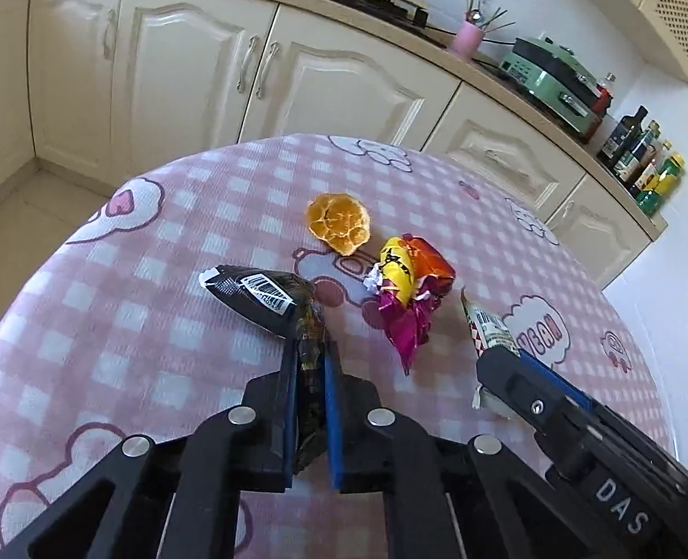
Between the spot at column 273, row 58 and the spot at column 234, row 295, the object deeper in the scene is the spot at column 273, row 58.
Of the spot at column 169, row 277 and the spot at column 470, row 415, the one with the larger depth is the spot at column 470, row 415.
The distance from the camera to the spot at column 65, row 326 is 4 inches.
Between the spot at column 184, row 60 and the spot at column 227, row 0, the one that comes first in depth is the spot at column 227, row 0.
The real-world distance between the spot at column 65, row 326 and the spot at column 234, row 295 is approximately 3 inches.
